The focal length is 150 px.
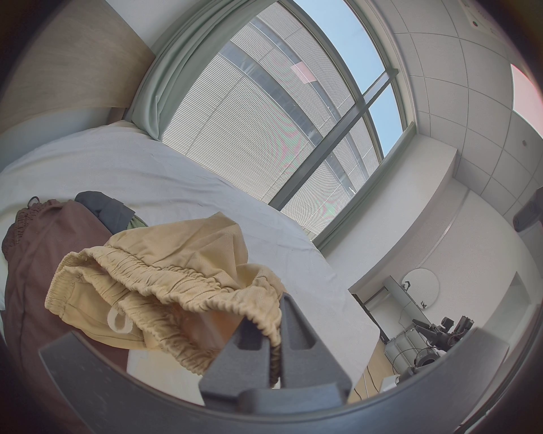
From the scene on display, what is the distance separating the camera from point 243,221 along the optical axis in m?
0.776

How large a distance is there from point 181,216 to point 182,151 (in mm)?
841

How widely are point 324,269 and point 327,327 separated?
2.062 ft

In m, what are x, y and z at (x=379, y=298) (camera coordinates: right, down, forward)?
(1.735, 1.295, 1.825)

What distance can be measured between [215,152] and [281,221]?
835 mm

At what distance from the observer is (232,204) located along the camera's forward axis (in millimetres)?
863

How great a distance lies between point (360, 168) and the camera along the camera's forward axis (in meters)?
1.827

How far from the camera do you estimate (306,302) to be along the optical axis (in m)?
0.558

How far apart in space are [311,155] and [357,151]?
72.1 cm

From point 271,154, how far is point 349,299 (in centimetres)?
141.6

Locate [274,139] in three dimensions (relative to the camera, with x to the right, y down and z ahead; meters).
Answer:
(0.032, -0.732, 1.270)

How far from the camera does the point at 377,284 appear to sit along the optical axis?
1.994m

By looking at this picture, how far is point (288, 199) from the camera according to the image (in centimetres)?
160.8

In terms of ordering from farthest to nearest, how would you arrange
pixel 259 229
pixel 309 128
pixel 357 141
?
1. pixel 357 141
2. pixel 309 128
3. pixel 259 229

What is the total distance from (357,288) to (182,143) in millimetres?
2909

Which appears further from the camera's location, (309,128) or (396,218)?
(396,218)

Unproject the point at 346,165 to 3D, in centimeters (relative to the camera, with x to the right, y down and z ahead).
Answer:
(95.7, -67.3, 168.7)

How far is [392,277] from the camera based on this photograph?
165.8 centimetres

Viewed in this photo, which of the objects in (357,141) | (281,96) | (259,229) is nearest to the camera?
(259,229)

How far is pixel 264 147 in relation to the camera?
127.7 centimetres

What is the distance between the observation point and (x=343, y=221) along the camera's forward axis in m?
2.073

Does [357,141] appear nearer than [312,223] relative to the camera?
Yes

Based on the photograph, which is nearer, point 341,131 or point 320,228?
point 341,131
